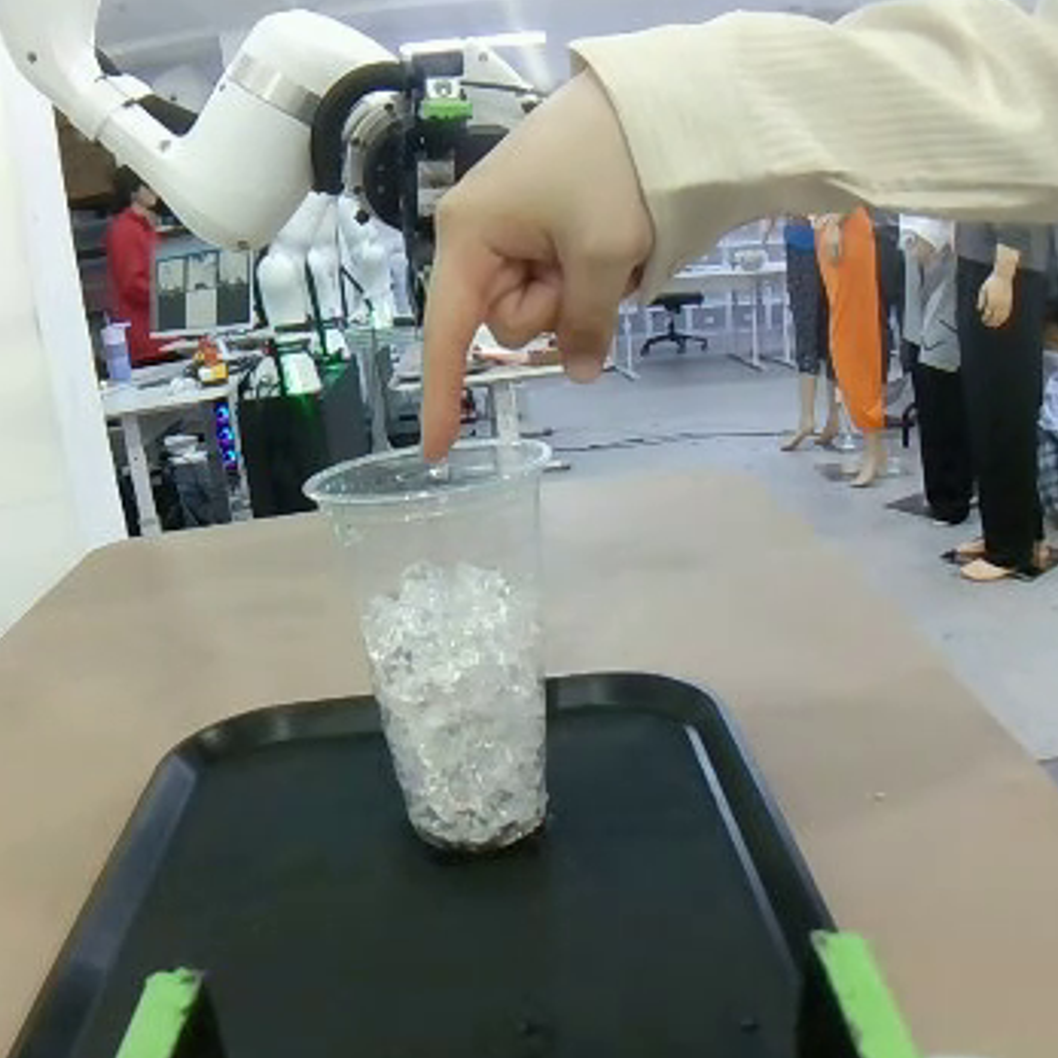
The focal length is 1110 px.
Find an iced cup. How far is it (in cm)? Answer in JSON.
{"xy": [440, 538], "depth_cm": 36.3}
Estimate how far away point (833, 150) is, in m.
0.329
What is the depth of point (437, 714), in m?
0.388
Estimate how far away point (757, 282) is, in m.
5.397
